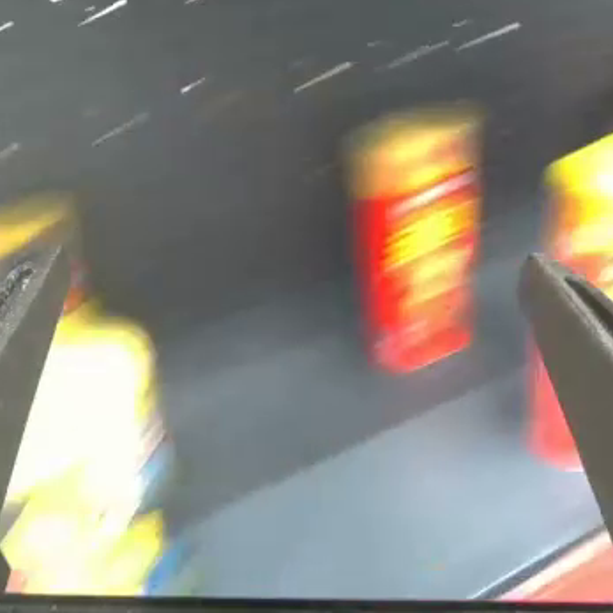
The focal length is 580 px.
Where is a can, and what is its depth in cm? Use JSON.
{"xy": [414, 152], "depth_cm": 43.4}
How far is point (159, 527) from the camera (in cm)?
38.4
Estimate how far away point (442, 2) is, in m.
0.51
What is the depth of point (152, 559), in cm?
35.0
